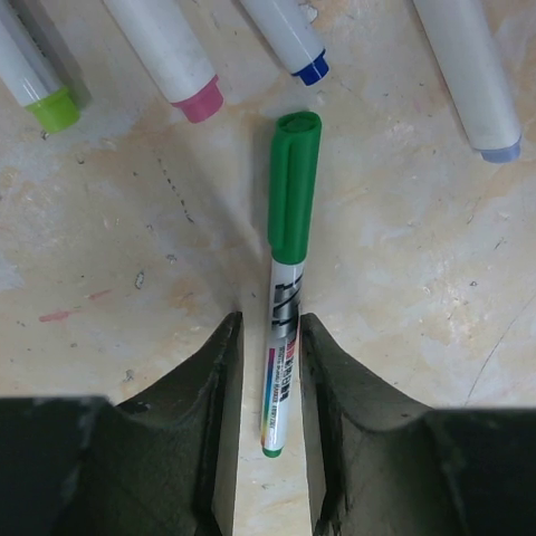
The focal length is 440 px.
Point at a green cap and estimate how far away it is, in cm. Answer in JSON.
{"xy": [298, 131], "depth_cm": 10.8}
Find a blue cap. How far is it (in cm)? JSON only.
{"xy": [504, 155], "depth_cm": 12.1}
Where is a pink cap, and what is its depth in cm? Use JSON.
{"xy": [206, 101], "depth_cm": 10.1}
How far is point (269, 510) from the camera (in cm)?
23.0
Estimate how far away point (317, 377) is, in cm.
9.2
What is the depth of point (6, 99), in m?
0.102
